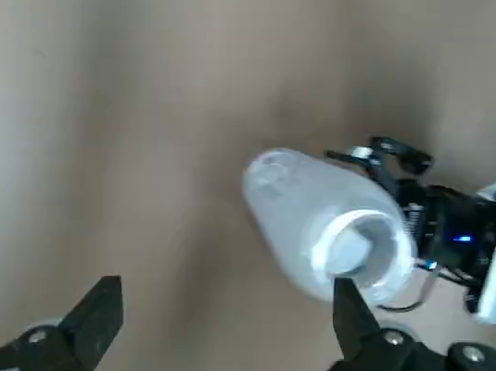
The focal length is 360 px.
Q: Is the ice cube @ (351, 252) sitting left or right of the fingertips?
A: The answer is right.
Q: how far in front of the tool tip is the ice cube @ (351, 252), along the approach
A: Something like 12.8 cm.
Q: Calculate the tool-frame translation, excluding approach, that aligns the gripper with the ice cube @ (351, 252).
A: Move 8.8 cm right and 3.4 cm down.
